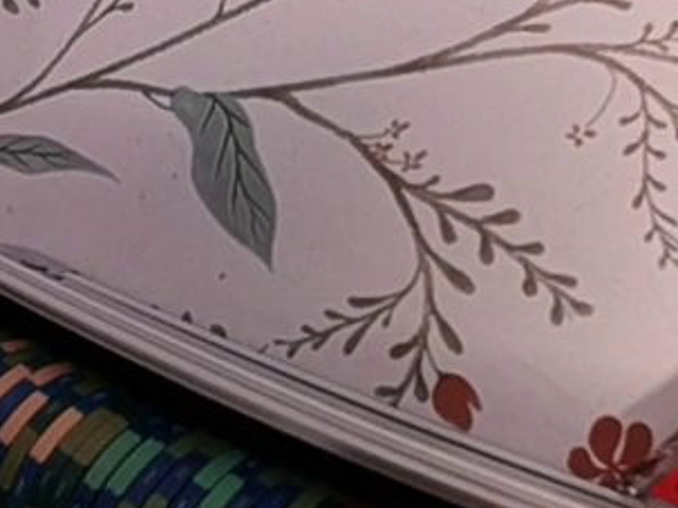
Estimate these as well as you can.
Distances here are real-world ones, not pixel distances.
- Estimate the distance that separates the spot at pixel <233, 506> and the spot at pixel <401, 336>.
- About 4.7cm, straight-line.
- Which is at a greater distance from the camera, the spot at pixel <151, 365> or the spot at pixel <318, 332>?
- The spot at pixel <318, 332> is further.
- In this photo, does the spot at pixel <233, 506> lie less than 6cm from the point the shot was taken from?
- no
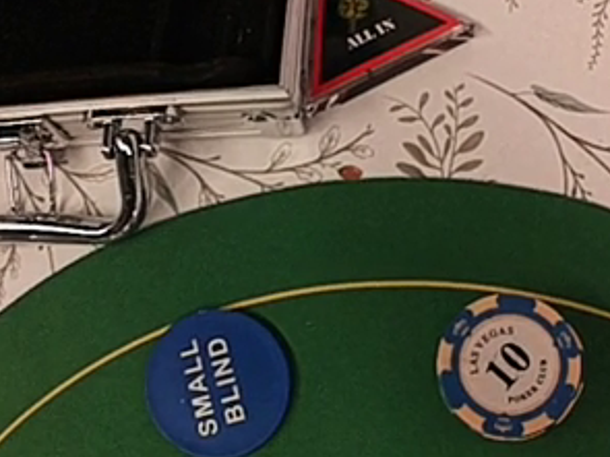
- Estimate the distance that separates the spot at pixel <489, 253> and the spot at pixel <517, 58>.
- About 7.6cm, straight-line.
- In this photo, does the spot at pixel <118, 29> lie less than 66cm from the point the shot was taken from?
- yes
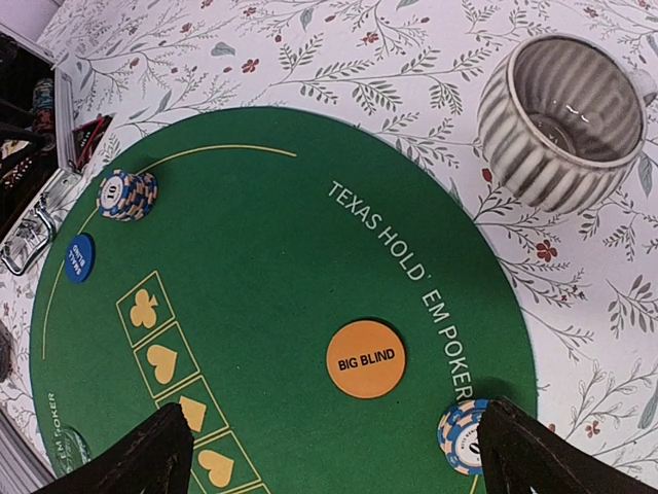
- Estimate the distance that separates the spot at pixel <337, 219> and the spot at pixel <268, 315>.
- About 7.8cm, straight-line.
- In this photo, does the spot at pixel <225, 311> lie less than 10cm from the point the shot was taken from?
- no
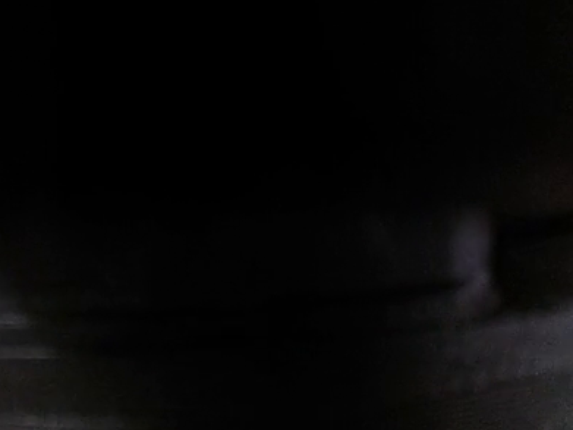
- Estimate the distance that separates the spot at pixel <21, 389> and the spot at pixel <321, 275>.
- About 2.5cm, straight-line.
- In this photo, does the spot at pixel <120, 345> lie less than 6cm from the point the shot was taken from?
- yes
